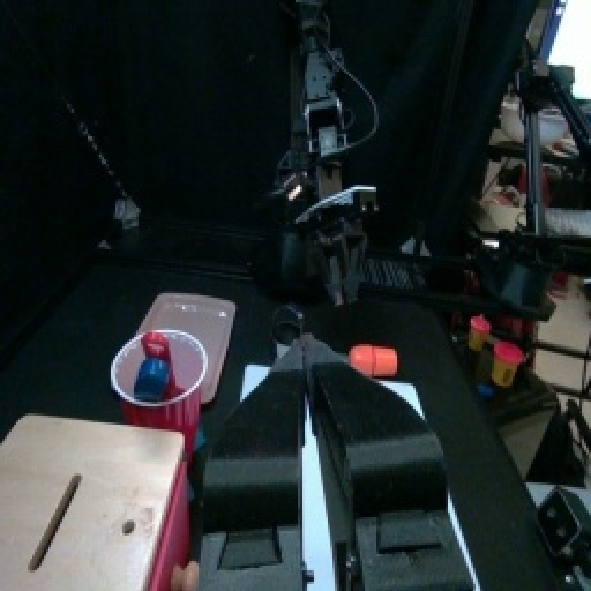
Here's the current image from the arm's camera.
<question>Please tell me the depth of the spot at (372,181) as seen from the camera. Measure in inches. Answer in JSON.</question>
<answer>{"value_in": 37.0}</answer>
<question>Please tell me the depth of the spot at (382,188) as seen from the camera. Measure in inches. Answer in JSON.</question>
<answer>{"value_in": 37.3}</answer>
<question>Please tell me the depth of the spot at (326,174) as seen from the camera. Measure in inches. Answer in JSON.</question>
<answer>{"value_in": 21.7}</answer>
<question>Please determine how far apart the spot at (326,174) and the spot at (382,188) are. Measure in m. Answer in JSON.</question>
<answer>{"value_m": 0.440}</answer>
